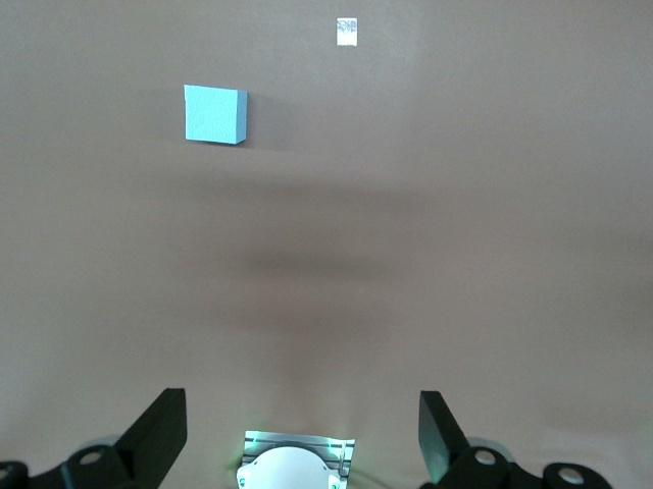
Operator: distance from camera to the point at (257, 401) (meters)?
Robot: 0.683 m
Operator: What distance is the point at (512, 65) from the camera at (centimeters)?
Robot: 49.3 cm
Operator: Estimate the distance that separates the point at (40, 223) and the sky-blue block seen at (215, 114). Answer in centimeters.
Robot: 32.5 cm
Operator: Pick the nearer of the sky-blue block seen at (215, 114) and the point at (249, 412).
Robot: The sky-blue block seen at (215, 114)
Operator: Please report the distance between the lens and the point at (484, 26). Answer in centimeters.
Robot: 47.7 cm
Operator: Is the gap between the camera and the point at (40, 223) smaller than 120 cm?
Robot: Yep
